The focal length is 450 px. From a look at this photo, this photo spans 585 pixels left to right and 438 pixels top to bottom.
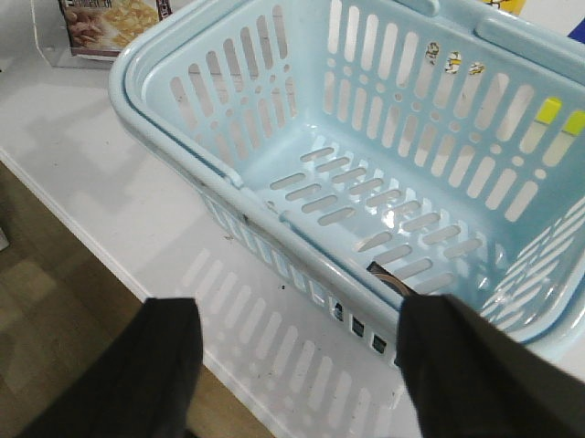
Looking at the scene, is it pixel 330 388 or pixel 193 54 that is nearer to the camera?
pixel 193 54

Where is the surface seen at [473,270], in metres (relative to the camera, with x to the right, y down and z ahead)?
(0.164, 0.055, 0.401)

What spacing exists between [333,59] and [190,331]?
37.2 cm

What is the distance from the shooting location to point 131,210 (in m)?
0.465

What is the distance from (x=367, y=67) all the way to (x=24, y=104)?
1.376 ft

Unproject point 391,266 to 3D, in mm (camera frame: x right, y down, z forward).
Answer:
(92, 53, 406)

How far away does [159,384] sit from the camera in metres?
0.079

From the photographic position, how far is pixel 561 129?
0.317 meters

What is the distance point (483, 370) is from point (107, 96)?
564 millimetres

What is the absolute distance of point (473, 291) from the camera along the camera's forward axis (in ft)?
1.283

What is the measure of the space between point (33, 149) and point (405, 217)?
16.43 inches

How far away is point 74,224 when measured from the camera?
461mm

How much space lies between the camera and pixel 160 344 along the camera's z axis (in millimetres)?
90

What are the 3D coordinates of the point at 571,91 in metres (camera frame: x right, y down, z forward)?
(0.185, -0.077, 0.297)

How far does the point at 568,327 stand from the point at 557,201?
17.9 cm

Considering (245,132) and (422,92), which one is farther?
(245,132)

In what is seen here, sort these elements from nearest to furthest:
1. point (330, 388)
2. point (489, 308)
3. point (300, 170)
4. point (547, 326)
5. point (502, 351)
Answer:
point (502, 351)
point (547, 326)
point (489, 308)
point (330, 388)
point (300, 170)

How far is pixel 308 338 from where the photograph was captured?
1.261 ft

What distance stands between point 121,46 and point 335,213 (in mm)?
343

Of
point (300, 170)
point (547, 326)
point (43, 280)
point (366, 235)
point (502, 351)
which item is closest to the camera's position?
point (502, 351)

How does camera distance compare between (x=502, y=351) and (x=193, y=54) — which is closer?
(x=502, y=351)

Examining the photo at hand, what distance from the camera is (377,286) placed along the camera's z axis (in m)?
0.209

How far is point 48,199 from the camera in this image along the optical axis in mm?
479
